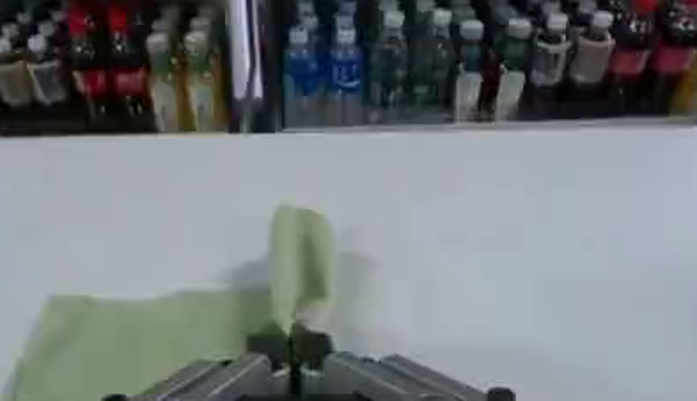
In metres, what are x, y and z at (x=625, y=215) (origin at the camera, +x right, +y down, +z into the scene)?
(0.271, 0.016, 0.617)

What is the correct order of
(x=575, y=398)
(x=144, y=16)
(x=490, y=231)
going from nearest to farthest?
(x=575, y=398) → (x=490, y=231) → (x=144, y=16)

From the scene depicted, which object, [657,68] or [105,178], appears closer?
[105,178]

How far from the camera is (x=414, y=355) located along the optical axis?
46.5 centimetres

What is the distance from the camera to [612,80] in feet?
3.677

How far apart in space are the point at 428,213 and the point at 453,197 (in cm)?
3.9

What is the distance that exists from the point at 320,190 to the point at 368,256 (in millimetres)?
105

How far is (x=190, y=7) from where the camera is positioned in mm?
1079

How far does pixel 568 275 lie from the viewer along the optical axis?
54.6cm

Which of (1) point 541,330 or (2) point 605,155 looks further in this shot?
(2) point 605,155

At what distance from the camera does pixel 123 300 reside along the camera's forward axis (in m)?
0.484

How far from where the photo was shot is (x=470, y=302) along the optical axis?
20.20 inches

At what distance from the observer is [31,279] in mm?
497

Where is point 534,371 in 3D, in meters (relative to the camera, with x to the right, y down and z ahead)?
(0.140, 0.130, 0.462)

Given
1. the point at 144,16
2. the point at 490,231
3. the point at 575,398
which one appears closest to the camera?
the point at 575,398

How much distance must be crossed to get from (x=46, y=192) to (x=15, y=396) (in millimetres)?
255

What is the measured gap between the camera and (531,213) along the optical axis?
0.611 m

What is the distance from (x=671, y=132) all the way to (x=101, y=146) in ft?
2.216

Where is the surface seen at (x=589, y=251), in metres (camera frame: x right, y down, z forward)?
(0.221, 0.047, 0.574)

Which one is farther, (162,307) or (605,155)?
(605,155)

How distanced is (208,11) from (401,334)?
77.7 cm

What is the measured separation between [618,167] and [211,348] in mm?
484

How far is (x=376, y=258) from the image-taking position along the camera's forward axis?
0.548 meters
